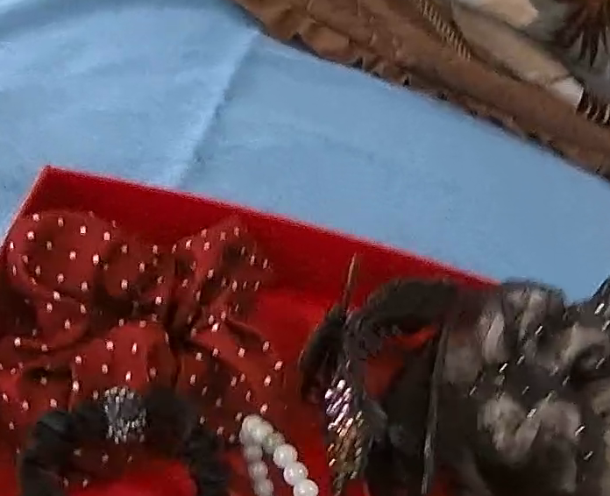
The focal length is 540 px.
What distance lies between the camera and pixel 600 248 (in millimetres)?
367

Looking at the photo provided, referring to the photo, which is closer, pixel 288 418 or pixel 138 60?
pixel 288 418

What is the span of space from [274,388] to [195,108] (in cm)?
19.8

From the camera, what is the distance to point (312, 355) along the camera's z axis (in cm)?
15.2

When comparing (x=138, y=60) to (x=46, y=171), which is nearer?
(x=46, y=171)

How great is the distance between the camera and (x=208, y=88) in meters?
0.319

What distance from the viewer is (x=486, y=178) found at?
1.205 feet

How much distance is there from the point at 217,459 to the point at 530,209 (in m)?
0.306

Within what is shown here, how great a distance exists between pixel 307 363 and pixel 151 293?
1.98 inches

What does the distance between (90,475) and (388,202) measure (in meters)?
0.213

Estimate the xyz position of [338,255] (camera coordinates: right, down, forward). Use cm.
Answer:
(1.2, 0.3, 20.1)

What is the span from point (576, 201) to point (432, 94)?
0.494ft

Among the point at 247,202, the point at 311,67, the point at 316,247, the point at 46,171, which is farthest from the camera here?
the point at 311,67

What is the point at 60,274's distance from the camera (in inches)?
5.56

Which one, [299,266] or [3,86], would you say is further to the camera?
[3,86]

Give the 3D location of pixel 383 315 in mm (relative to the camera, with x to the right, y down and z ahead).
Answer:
(24, 21, 165)

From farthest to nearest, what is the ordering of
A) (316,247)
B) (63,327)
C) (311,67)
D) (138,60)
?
(311,67) > (138,60) > (316,247) > (63,327)

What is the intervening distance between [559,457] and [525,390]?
0.078 ft

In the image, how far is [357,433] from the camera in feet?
0.453

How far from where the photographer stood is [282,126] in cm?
31.4

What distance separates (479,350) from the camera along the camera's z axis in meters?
0.168

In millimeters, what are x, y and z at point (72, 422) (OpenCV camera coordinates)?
(-56, 39, 115)

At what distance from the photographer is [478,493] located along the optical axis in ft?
0.516
